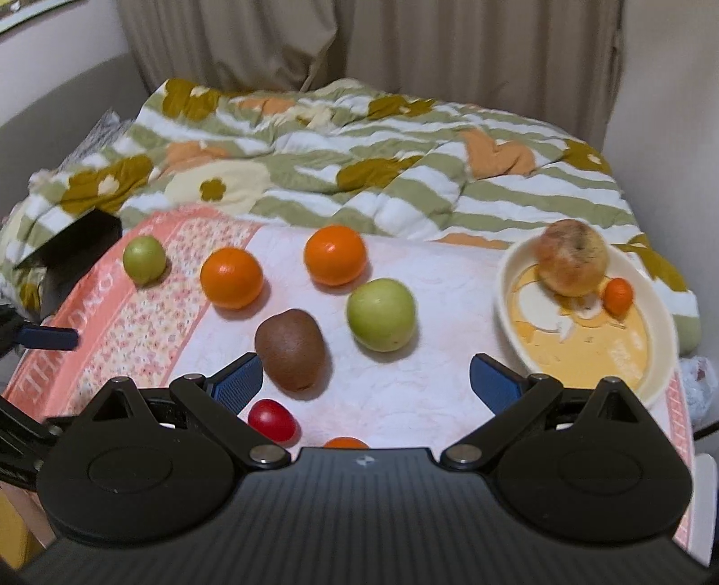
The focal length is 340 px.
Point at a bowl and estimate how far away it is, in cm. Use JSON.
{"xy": [517, 258], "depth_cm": 29.2}
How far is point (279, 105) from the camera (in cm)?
98.5
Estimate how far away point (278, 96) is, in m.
1.139
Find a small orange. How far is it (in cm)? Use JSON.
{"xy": [230, 277], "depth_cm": 26.8}
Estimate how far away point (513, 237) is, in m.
0.570
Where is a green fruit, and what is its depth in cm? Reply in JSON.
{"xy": [383, 307], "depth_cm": 23.8}
